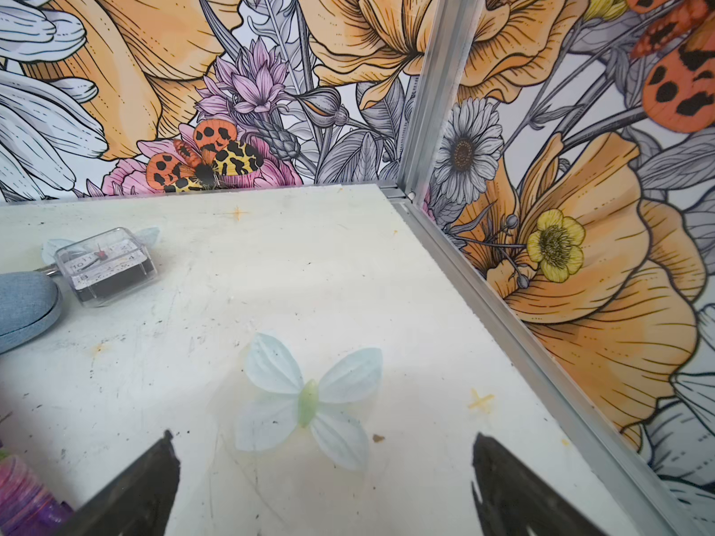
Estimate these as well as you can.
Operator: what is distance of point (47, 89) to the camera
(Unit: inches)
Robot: 11.5 inches
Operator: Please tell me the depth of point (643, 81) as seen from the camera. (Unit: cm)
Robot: 24.9 centimetres
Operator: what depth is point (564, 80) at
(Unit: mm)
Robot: 298 millimetres
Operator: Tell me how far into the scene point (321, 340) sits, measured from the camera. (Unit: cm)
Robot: 23.9 centimetres
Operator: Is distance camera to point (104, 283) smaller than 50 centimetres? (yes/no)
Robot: Yes
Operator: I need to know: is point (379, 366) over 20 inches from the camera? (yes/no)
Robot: No
